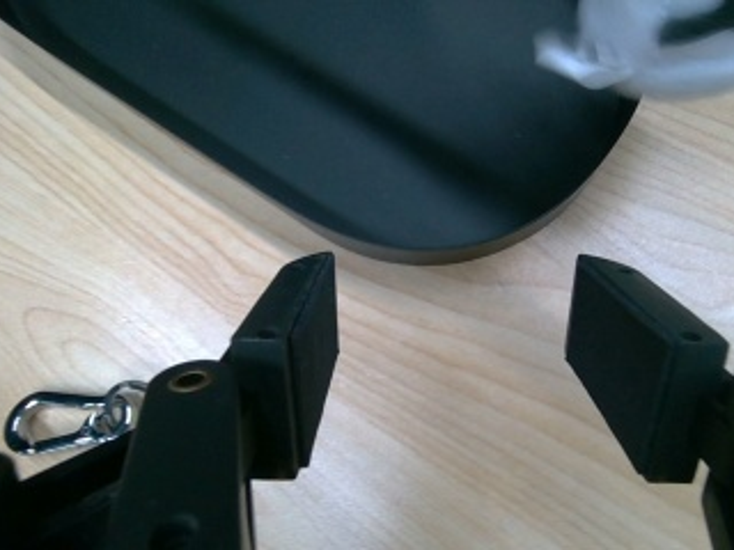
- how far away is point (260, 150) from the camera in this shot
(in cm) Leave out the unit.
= 20.5
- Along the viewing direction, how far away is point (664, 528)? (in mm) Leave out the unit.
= 158
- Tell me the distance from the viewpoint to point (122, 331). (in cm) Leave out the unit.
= 20.3
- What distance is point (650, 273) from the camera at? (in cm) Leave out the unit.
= 17.2
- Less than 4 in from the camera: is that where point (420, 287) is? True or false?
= False
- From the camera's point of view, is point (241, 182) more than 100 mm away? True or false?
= True
